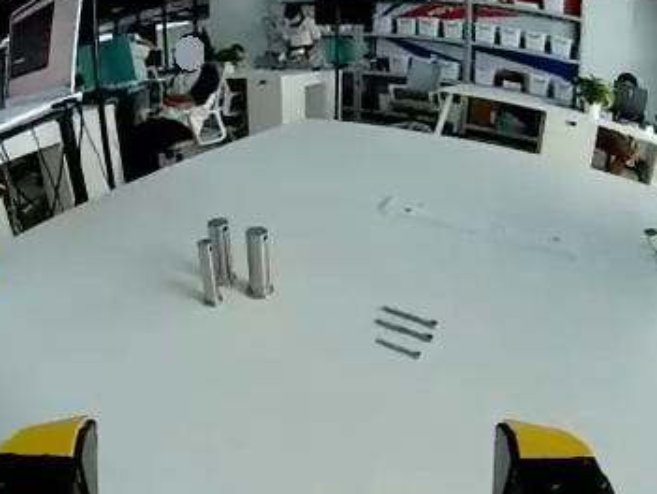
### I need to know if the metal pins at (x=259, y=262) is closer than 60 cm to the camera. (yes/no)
yes

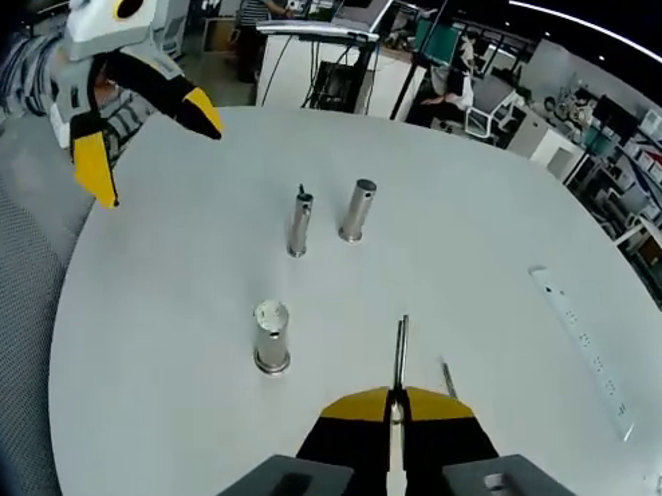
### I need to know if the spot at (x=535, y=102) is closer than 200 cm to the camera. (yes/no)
no

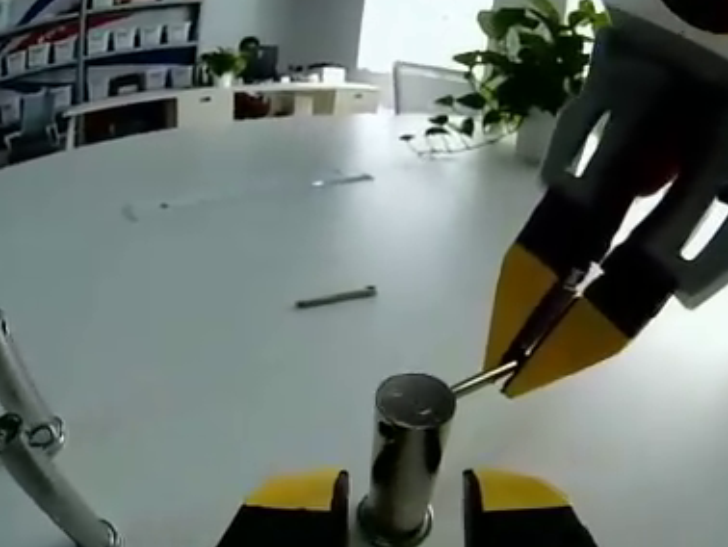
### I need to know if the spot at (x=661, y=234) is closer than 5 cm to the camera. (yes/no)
no

